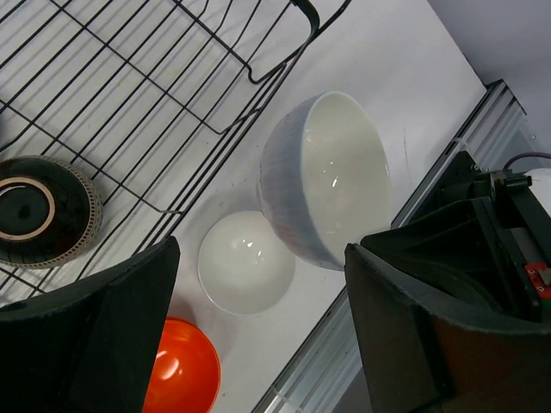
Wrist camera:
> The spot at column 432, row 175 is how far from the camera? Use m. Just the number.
0.567
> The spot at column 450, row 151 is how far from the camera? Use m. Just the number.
0.591
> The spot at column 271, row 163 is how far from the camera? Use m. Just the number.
0.196
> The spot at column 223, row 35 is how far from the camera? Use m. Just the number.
0.441
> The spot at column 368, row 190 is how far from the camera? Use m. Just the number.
0.262
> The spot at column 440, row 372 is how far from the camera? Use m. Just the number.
0.064
